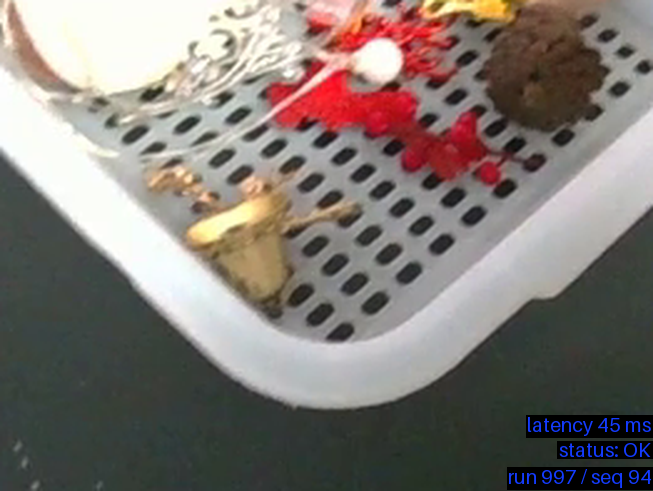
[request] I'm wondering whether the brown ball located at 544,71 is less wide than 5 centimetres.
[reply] yes
